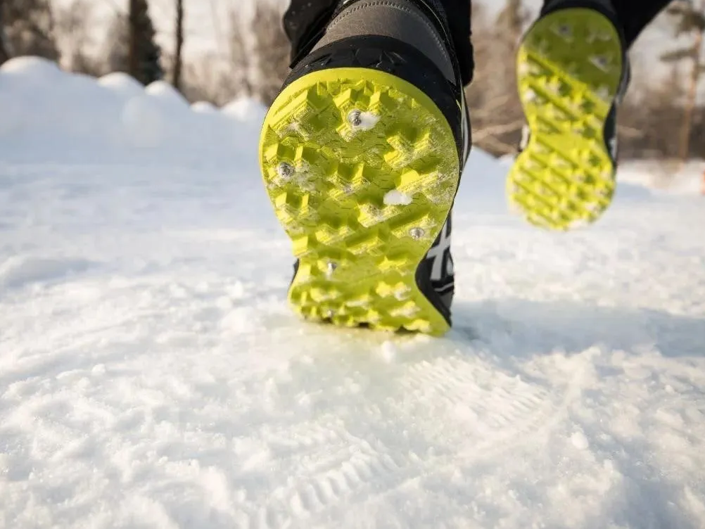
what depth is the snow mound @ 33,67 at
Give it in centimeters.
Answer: 441.6
